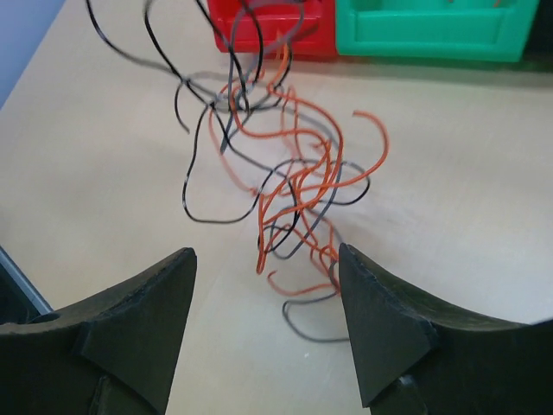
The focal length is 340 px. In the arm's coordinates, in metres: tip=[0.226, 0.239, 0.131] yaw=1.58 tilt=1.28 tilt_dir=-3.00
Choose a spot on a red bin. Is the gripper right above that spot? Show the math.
Red bin: pixel (277, 19)
Going straight down, the gripper lands at: (334, 288)
Error right in the image ~ -0.014 m
Error up in the image ~ 0.208 m
Image right, in the arm's axes = (cos(yaw), sin(yaw)) = (cos(1.58), sin(1.58)) = (-0.009, 1.000)
Image up, in the arm's axes = (-sin(yaw), cos(yaw)) = (-1.000, -0.009)
Move = error right * image right + error up * image up = -0.014 * (-0.009, 1.000) + 0.208 * (-1.000, -0.009) = (-0.208, -0.016) m
New position = tip + move = (0.226, 0.239) + (-0.208, -0.016) = (0.018, 0.223) m
Length of the move = sqrt((-0.208)**2 + (-0.016)**2) = 0.209 m
Lined up (within 0.02 m)? 0.209 >= 0.02, so no
